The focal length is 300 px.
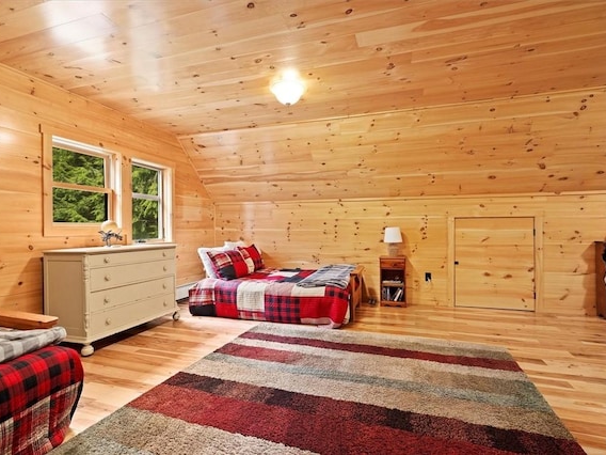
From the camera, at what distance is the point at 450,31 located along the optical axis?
80.4 inches

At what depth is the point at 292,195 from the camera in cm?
474

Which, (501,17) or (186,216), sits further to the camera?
(186,216)

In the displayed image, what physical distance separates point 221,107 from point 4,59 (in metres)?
1.69

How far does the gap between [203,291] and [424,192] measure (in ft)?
10.5

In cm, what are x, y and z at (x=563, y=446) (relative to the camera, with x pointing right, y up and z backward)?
(127, -106, -144)

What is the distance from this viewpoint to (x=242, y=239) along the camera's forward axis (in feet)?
16.8

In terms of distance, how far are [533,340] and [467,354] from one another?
87cm

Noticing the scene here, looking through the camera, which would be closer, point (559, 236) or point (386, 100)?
point (386, 100)

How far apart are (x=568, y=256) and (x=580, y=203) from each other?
26.2 inches

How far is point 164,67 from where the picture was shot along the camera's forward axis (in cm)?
252

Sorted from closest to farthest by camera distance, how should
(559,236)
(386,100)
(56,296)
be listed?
(56,296) < (386,100) < (559,236)

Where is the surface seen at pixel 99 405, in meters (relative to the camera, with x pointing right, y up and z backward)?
(-1.24, -1.08, -1.86)

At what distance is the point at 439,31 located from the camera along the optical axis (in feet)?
6.71

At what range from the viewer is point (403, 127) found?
3.48m

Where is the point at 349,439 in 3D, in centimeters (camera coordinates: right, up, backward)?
(24, -107, -153)

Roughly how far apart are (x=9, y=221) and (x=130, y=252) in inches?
35.3

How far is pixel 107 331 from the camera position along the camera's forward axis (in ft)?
8.76

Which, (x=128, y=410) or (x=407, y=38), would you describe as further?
(x=407, y=38)

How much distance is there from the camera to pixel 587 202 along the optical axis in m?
3.60

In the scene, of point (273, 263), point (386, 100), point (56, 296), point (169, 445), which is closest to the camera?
point (169, 445)

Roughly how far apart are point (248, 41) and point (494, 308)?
4.14m

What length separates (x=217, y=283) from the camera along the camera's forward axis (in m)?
3.73
